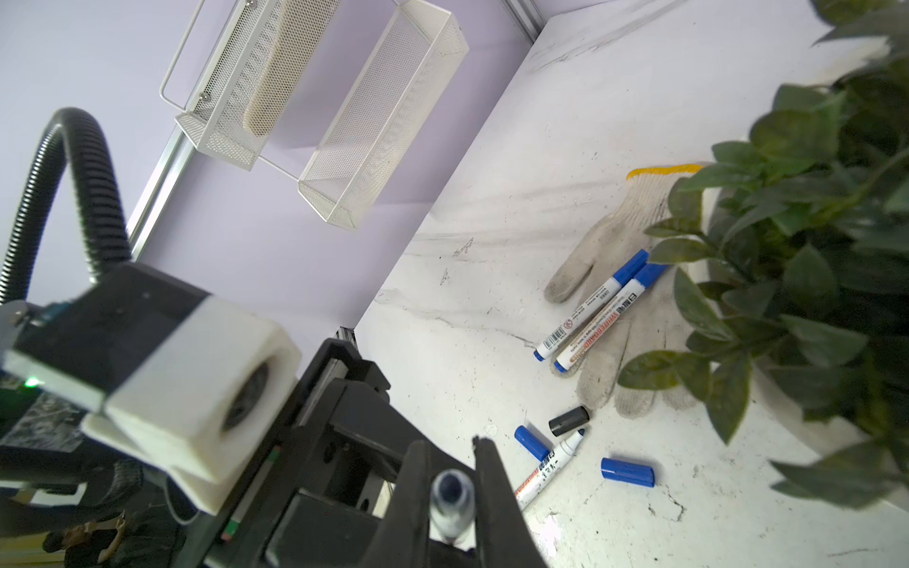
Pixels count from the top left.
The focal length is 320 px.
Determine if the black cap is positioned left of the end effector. no
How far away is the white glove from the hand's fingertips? approx 0.249 m
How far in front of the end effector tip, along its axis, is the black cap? 0.135 m forward.
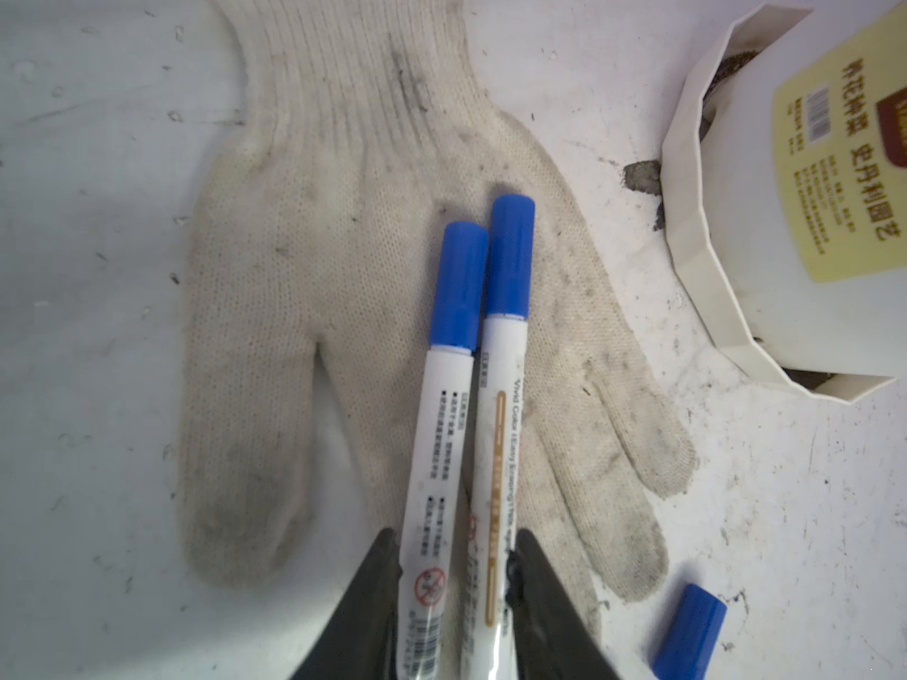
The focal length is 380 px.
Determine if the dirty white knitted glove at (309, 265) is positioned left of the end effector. yes
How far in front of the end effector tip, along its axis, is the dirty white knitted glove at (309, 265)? 0.041 m forward.
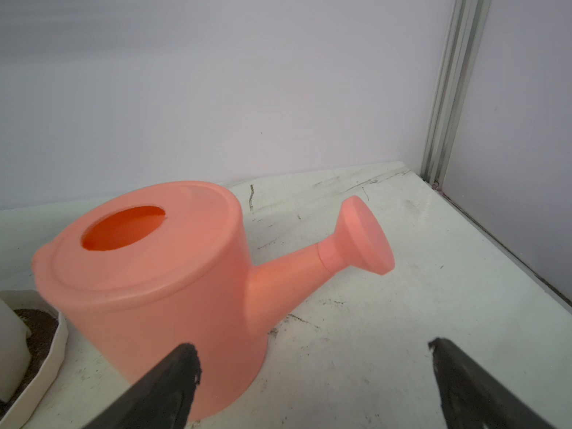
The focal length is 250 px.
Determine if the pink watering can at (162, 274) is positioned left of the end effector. yes
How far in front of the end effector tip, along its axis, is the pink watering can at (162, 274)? 0.021 m forward.
